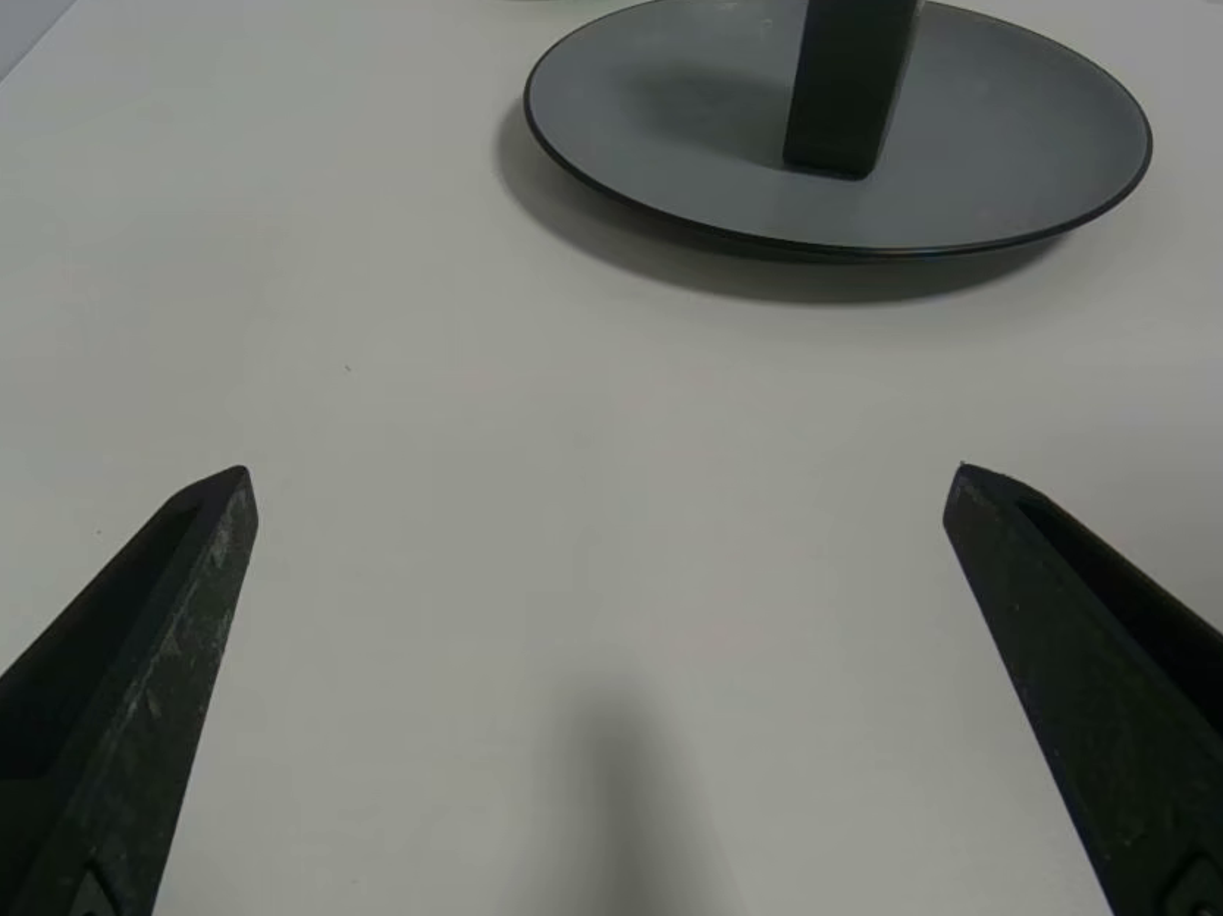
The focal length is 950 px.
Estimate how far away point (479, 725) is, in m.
0.21
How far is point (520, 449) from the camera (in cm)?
26.3
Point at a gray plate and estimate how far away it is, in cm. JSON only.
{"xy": [659, 88], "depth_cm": 39.3}
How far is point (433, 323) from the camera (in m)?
0.30
